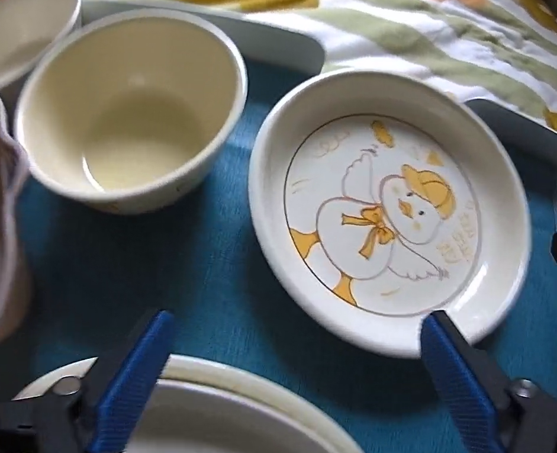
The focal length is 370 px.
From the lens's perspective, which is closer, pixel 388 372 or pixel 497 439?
pixel 497 439

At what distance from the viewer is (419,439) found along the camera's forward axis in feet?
0.547

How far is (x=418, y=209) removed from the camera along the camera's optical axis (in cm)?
20.8

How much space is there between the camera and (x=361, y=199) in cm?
20.6

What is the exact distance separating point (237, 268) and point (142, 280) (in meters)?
0.050

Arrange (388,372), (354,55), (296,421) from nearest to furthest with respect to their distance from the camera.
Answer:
(296,421)
(388,372)
(354,55)

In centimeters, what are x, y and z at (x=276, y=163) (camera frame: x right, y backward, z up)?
(-0.1, -19.3, 3.4)

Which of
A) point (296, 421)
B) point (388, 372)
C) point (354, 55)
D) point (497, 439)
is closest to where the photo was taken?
point (497, 439)

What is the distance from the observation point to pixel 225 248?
19.1 centimetres

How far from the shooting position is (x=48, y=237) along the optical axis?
17.7cm

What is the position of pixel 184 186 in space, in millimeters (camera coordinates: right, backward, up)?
(-42, -161, 18)

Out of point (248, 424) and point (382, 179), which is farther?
point (382, 179)

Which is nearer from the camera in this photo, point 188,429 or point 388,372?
point 188,429

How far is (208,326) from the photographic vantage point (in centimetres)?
17.6

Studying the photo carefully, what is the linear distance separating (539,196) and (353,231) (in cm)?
17.3

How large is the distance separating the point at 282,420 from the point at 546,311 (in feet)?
0.676

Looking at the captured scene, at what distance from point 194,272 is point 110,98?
0.112m

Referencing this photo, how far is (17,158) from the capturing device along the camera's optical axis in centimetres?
12.7

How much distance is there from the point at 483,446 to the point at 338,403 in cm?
11.5

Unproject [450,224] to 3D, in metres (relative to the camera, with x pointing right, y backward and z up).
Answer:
(0.106, -0.208, 0.001)

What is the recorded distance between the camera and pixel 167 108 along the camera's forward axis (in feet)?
0.648

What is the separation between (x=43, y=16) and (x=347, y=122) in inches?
9.33

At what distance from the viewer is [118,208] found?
0.149 m
